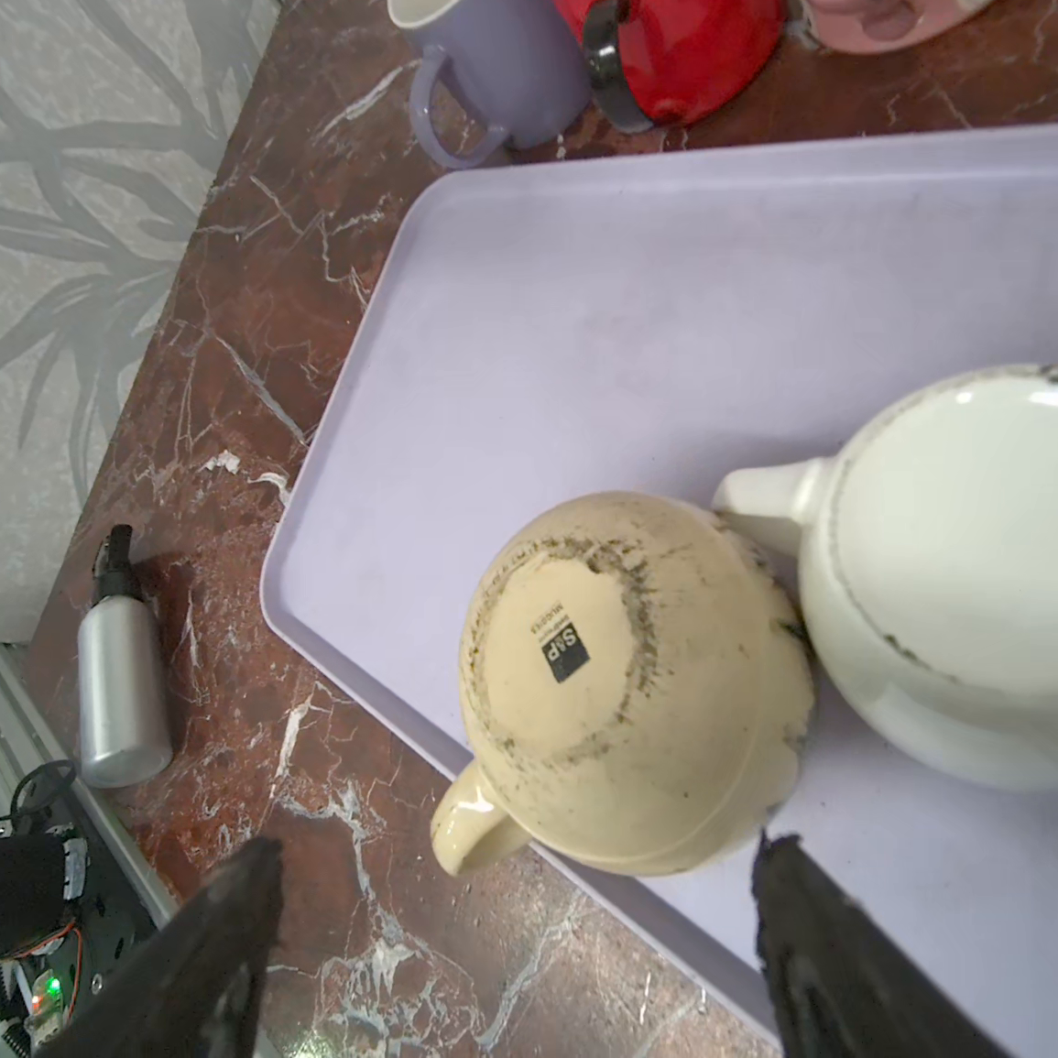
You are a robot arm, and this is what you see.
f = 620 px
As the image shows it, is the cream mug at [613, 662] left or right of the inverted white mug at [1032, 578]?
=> left
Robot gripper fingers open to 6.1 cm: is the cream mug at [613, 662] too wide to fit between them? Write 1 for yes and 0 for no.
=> 1
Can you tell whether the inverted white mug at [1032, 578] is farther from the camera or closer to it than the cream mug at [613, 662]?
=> closer
